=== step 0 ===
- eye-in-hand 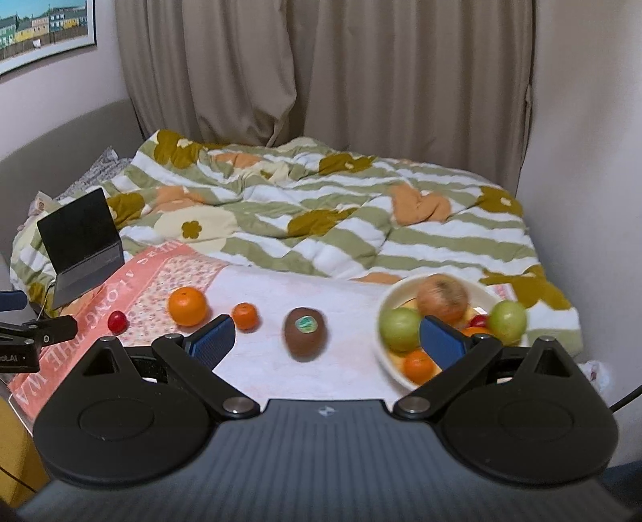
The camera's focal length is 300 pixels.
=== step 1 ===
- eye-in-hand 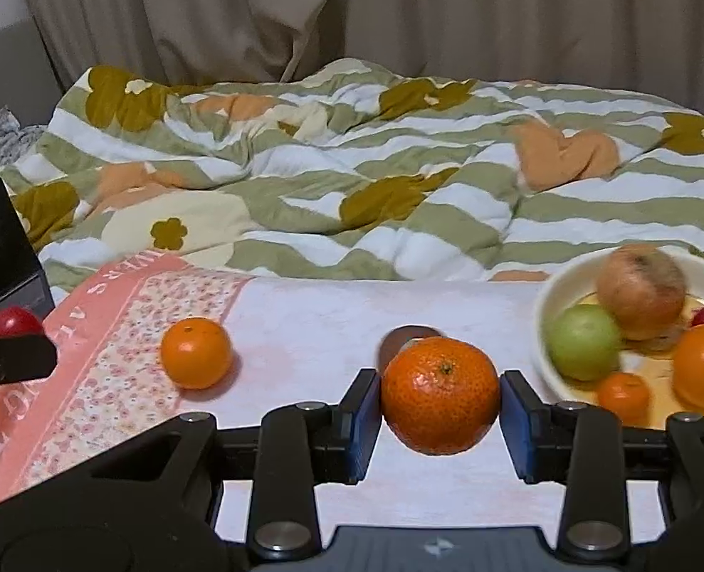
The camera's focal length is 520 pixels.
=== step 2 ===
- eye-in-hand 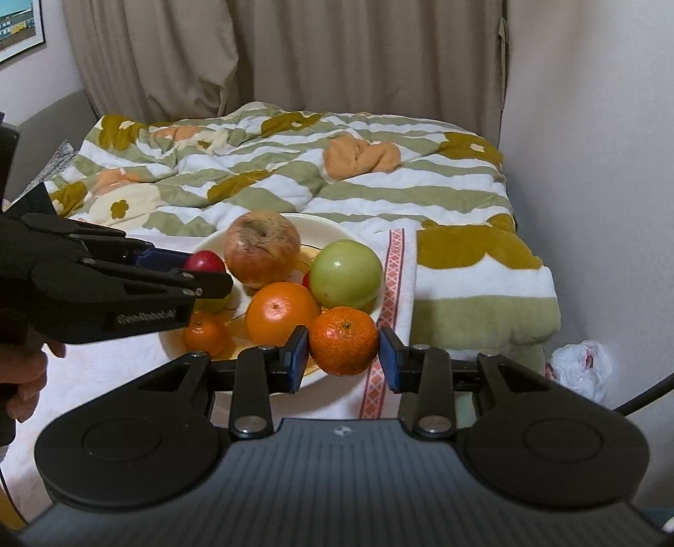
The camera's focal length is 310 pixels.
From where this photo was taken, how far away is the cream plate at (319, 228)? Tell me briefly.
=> About 31.9 centimetres from the camera.
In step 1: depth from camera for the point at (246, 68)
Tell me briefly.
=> About 143.2 centimetres.
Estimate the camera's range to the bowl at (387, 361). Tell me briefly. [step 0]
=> Estimated at 30.0 centimetres.
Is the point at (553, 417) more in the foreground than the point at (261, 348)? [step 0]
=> Yes.
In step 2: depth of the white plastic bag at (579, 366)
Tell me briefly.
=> Depth: 44.7 centimetres.
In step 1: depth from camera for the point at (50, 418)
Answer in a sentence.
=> I'd estimate 38.8 centimetres.
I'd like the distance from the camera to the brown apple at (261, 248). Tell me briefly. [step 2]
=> About 25.4 centimetres.
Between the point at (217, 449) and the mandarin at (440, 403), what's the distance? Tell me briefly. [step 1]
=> Approximately 5.7 centimetres.
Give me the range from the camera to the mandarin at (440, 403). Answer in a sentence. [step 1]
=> It's 12.8 centimetres away.
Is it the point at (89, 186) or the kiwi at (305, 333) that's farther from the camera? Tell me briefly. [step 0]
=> Probably the point at (89, 186).
